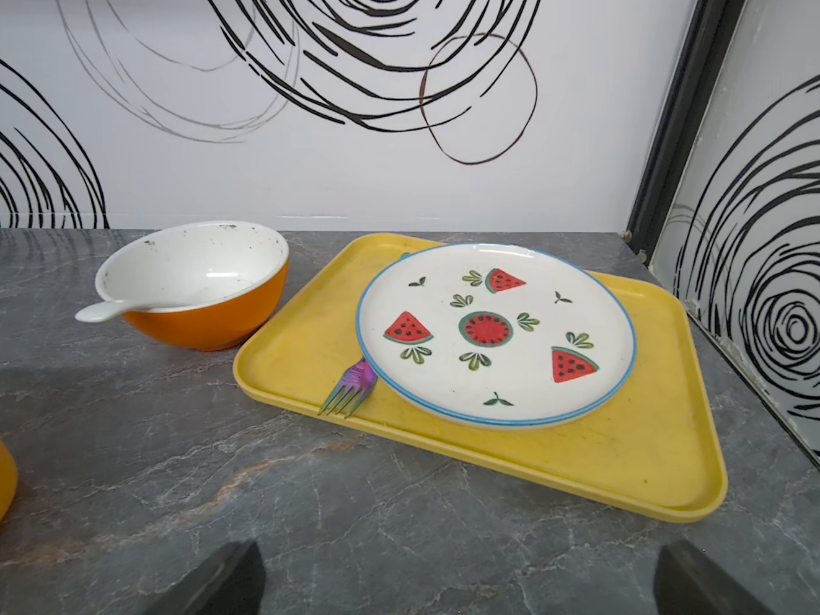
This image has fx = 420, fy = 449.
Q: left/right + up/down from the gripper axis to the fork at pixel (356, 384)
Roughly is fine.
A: Aligning the claw with the fork at pixel (356, 384) in the gripper's own frame takes 7 centimetres to the left and 7 centimetres down.
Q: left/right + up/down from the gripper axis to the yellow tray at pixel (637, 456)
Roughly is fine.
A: Shift 11 centimetres to the right and 9 centimetres down.
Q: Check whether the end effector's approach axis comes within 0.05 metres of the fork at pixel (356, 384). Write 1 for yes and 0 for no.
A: 0
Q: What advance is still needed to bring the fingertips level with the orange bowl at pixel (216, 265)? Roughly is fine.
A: Still 25 centimetres.
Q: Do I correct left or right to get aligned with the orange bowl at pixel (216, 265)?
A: Left, judging by the image.
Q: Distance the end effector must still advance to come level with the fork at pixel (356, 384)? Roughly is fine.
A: The fork at pixel (356, 384) is 17 centimetres ahead.
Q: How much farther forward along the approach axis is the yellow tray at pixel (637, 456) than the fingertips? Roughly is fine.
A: That'd be 13 centimetres.
